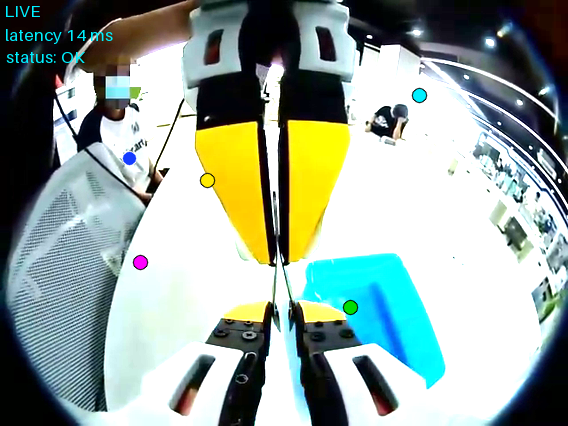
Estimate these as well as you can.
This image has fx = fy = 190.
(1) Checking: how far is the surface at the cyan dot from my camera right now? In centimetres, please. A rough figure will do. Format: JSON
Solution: {"result_cm": 278}
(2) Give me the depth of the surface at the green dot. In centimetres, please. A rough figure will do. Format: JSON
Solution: {"result_cm": 19}
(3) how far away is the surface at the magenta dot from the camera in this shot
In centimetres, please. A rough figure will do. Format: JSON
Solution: {"result_cm": 20}
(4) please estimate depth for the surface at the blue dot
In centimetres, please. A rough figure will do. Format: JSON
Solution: {"result_cm": 55}
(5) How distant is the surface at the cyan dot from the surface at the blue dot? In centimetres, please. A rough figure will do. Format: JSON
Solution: {"result_cm": 500}
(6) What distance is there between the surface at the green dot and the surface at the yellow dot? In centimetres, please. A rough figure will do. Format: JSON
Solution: {"result_cm": 34}
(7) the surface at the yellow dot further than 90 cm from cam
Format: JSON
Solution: {"result": false}
